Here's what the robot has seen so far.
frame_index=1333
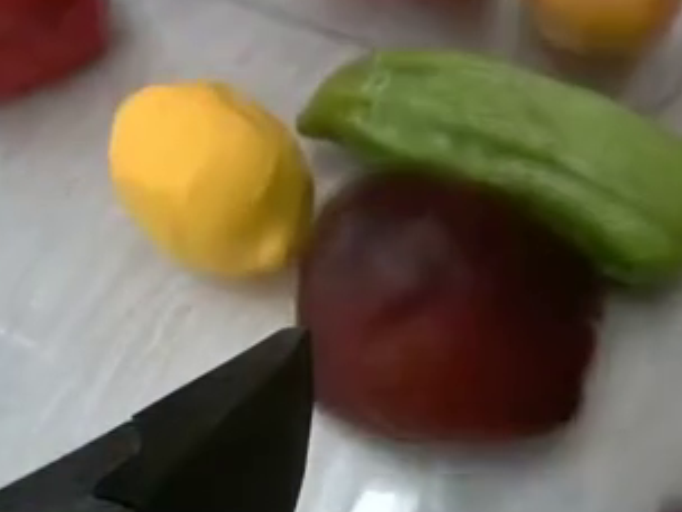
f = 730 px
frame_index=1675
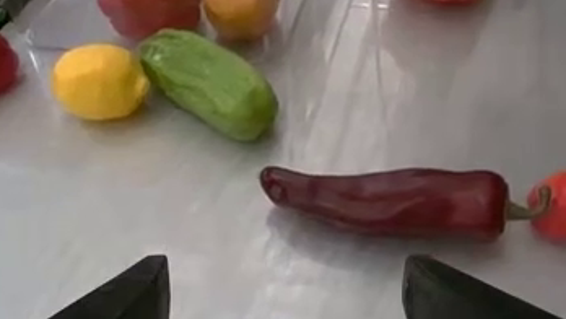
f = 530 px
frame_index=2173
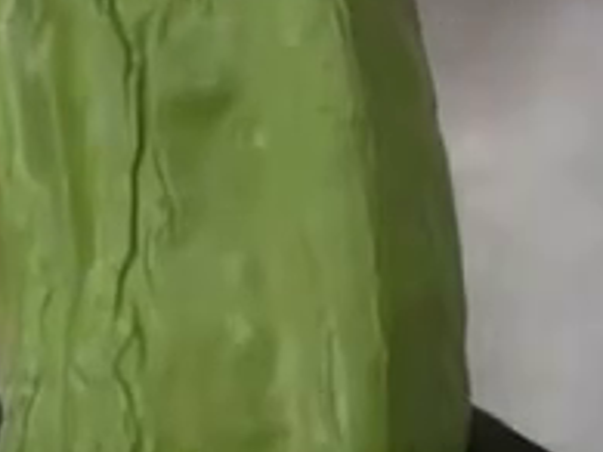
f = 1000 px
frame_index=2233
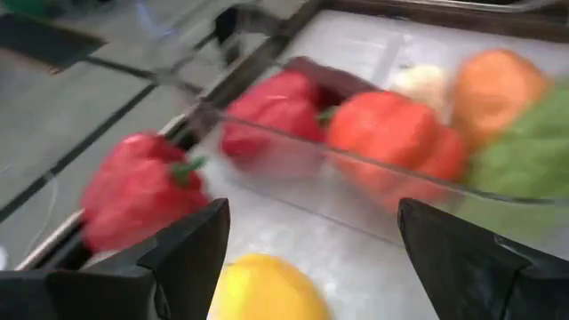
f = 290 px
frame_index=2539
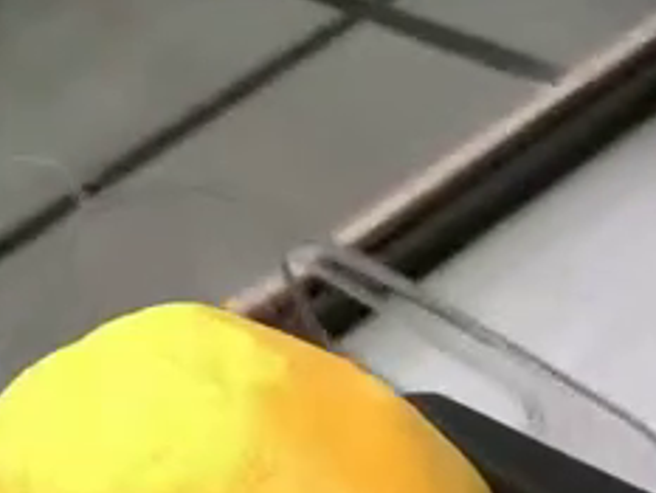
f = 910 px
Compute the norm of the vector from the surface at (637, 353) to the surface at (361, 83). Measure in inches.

69.1 in

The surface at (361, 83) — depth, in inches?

80.2 in

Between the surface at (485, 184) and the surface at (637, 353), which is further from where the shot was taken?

The surface at (485, 184)

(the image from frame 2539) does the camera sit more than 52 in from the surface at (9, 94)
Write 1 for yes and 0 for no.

1

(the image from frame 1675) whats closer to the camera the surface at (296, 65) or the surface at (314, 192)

The surface at (314, 192)

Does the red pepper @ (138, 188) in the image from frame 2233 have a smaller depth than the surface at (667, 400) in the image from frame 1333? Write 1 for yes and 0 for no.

1

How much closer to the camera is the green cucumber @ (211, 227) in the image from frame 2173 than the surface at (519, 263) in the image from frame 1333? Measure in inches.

3.2 in

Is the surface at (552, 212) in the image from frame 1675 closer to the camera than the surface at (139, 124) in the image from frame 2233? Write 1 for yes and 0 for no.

1

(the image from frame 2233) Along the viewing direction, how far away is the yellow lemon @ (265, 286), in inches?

5.6 in

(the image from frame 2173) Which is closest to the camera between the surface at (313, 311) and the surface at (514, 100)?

The surface at (313, 311)

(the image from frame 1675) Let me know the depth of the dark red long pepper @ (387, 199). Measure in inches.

10.7 in

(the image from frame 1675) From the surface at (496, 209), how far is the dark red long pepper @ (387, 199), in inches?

2.0 in

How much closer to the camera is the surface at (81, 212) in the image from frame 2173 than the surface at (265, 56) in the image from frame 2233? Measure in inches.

9.6 in

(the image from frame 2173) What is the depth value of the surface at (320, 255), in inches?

3.0 in

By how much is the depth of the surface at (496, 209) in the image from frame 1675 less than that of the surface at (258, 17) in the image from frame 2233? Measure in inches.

2.0 in

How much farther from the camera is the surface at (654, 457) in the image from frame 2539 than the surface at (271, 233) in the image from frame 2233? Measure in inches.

3.8 in

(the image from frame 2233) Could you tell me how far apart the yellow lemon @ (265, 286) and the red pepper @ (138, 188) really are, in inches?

3.5 in

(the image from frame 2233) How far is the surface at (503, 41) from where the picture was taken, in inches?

12.3 in

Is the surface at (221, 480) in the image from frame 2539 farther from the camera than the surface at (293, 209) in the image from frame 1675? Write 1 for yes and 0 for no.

0

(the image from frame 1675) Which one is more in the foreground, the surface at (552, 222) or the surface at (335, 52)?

The surface at (552, 222)

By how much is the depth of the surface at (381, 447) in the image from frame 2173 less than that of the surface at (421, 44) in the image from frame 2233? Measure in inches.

9.8 in

